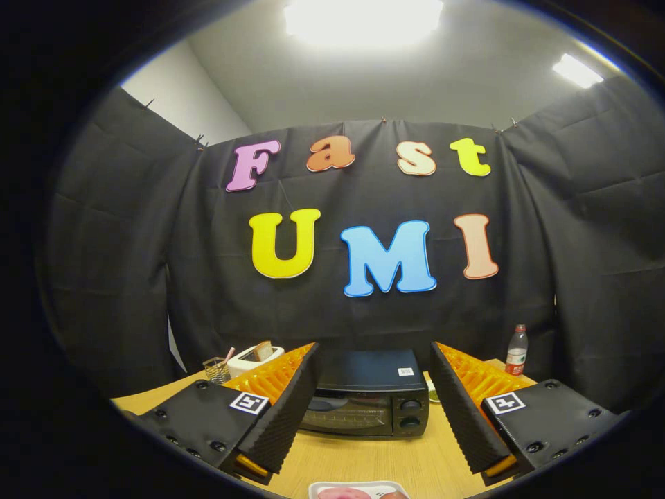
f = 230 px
<question>Which of these is closer to the viewer: the black toaster oven at pixel <368, 402> or point <197, 274>?
a. point <197, 274> b. the black toaster oven at pixel <368, 402></question>
<answer>b</answer>
<question>Which sits in front relative to the camera, point <334, 145> or point <526, 294>?
a. point <526, 294> b. point <334, 145></question>
<answer>a</answer>
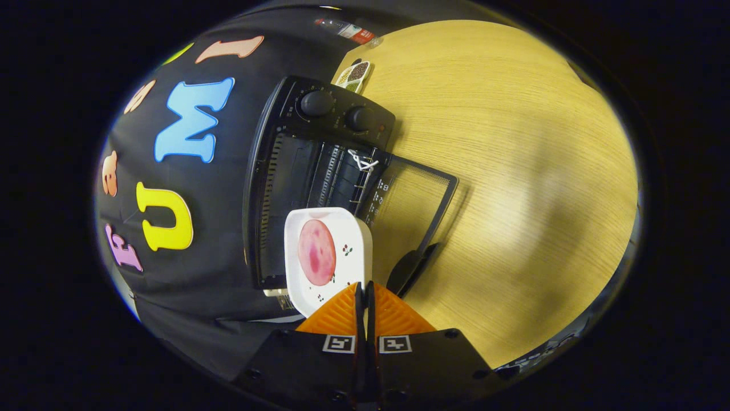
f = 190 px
<question>Which sits in front relative to the camera, point <482, 170> or point <434, 293>?
a. point <434, 293> b. point <482, 170></question>
<answer>b</answer>
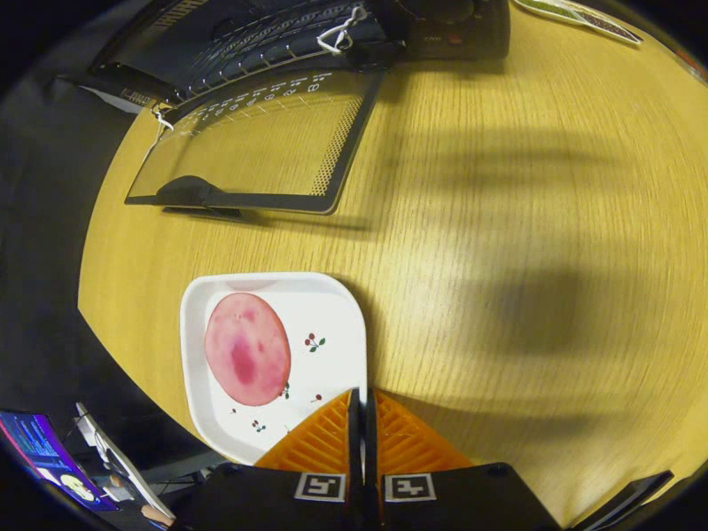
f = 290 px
<question>Which sits in front relative to the camera, point <299, 320> or point <561, 289>?
a. point <299, 320> b. point <561, 289></question>
<answer>b</answer>
